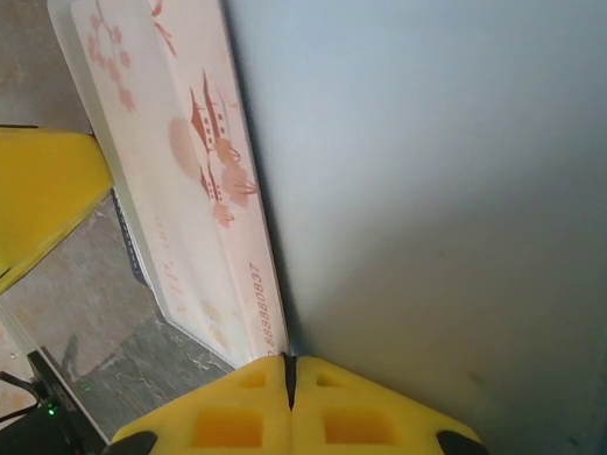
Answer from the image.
Input: Is the surface at column 451, row 98 more than 2.7 centimetres from where the picture was taken?
Output: Yep.
Input: Distance of the surface at column 262, row 142 from the lens? [cm] Reply in plain English.
Output: Roughly 8.4 centimetres from the viewpoint.
Input: How far from the camera would you say the surface at column 491, row 374 is? [cm] Reply in plain English.
Output: That's 7.3 centimetres.
Input: Estimate the camera's range to the surface at column 192, row 47. [cm] Reply in plain English.
Output: Its depth is about 7.8 centimetres.
Input: what depth is the surface at column 210, row 69 at
[cm] Reply in plain English.
Output: It's roughly 7.8 centimetres from the lens.
Input: Compute the depth of the surface at column 489, row 362 in camera coordinates. [cm] Reply in plain English.
Output: The surface at column 489, row 362 sits about 7.2 centimetres away.
Input: Find the depth of the surface at column 403, row 194. [cm] Reply in plain English.
Output: The camera is 7.1 centimetres from the surface at column 403, row 194.
Input: What is the true 3D distance from the surface at column 262, row 142 to the surface at column 451, row 98? [cm] Reply in plain English.
Output: Around 3.6 centimetres.
